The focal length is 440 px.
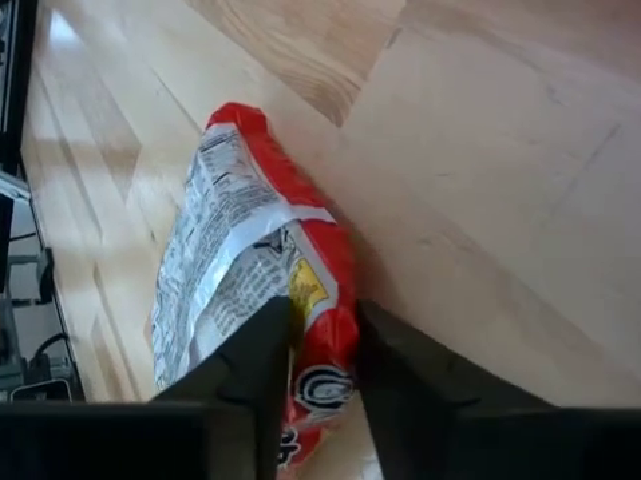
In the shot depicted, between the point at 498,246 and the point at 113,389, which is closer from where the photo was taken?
the point at 498,246

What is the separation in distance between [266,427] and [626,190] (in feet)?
0.25

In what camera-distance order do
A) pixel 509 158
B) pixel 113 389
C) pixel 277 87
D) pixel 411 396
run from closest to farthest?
pixel 411 396
pixel 509 158
pixel 277 87
pixel 113 389

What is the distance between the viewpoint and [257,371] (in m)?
0.07

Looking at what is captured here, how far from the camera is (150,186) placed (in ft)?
0.72

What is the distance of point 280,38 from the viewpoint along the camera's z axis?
14.8cm

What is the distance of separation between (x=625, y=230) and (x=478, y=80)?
4.3 centimetres

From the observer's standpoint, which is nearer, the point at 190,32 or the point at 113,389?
the point at 190,32

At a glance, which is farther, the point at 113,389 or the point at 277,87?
the point at 113,389

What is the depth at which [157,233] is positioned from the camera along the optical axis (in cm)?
21.3

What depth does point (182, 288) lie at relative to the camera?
0.462 ft

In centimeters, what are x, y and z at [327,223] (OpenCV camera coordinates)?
(0.1, -0.4, 11.0)

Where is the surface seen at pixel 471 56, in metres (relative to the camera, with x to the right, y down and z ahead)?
(0.034, -0.041, 0.102)

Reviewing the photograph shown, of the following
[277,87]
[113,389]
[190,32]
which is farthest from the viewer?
[113,389]

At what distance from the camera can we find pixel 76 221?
0.30 meters

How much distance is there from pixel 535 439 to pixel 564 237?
5.6 centimetres

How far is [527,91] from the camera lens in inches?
3.69

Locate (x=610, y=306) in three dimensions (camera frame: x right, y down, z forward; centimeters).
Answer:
(5.3, 1.2, 8.4)

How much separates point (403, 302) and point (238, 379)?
6.1 cm

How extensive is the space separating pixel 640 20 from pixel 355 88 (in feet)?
0.21

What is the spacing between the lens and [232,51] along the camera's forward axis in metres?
0.17

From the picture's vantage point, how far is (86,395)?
29.7 cm

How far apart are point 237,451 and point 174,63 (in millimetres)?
196
